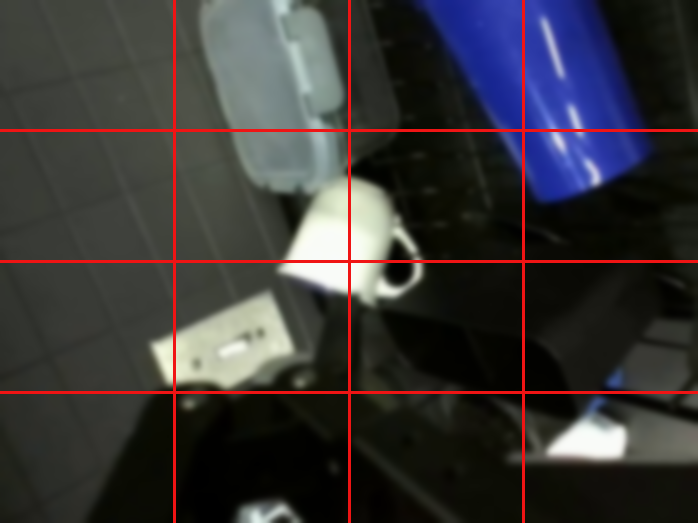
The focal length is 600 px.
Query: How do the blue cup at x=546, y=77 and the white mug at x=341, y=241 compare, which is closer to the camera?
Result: blue cup
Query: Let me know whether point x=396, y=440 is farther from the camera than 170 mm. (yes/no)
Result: no
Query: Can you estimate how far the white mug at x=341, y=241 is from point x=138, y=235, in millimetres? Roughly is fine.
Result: 171
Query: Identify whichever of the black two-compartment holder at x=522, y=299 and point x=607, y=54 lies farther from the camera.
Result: black two-compartment holder at x=522, y=299
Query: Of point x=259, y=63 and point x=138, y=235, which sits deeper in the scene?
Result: point x=138, y=235
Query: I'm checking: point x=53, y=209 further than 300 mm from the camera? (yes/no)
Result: yes
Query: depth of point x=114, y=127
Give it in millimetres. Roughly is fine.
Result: 525
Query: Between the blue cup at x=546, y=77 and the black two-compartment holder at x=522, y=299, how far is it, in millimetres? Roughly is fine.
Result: 121
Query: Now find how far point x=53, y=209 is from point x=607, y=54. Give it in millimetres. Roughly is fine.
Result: 426
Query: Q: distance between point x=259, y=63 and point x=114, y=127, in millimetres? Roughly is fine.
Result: 172
